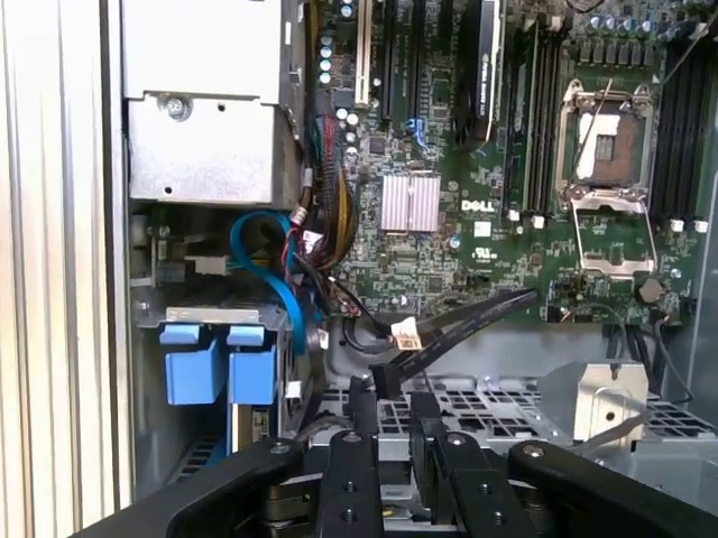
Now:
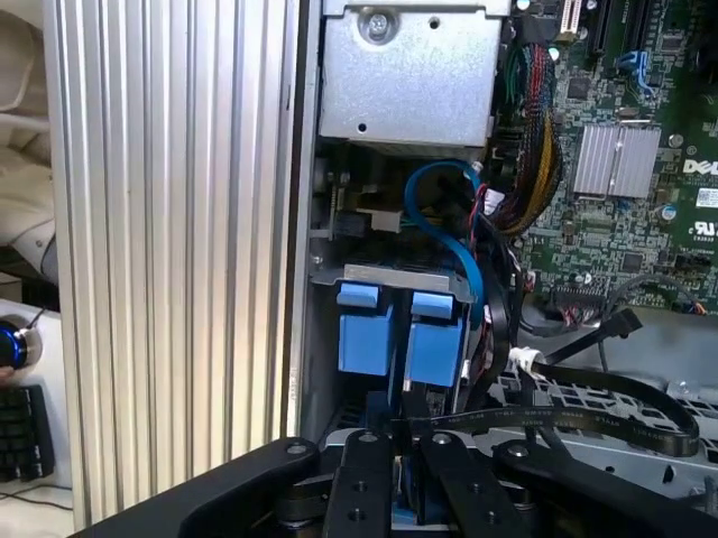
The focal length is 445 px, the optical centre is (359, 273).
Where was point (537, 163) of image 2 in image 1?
[337, 209]
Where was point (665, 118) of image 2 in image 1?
[443, 168]
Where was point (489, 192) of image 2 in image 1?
[308, 234]
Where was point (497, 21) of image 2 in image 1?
[271, 107]
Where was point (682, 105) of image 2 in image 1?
[454, 159]
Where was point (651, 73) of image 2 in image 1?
[428, 135]
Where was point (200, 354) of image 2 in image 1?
[41, 416]
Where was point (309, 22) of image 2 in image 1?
[111, 103]
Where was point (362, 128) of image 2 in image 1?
[168, 191]
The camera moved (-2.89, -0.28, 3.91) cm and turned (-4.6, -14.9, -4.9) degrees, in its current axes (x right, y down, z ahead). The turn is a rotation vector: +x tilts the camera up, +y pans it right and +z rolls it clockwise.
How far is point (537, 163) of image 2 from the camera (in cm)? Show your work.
Same point in image 1: (337, 209)
Lens distortion: small
With the camera's turn undone = (337, 209) rotated by (4.6, 14.9, 4.9) degrees = (462, 173)
Parallax in x = 462 - 537 = -75 px
Pixels from centre = 462 - 359 = 103 px
Depth = (focal length * move right - pixels from centre * move ahead) / parallax = (445 * (-2.89) - 103 * 3.91) / (-75) = (-1286.05 - 402.73) / (-75) = -1688.78 / (-75) = 22.5 cm
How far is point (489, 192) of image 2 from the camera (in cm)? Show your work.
Same point in image 1: (308, 234)
Lens distortion: small
With the camera's turn undone = (308, 234) rotated by (4.6, 14.9, 4.9) degrees = (430, 198)
Parallax in x = 430 - 489 = -59 px
Pixels from centre = 430 - 359 = 71 px
Depth = (focal length * move right - pixels from centre * move ahead) / parallax = (445 * (-2.89) - 71 * 3.91) / (-59) = (-1286.05 - 277.61) / (-59) = -1563.66 / (-59) = 26.5 cm
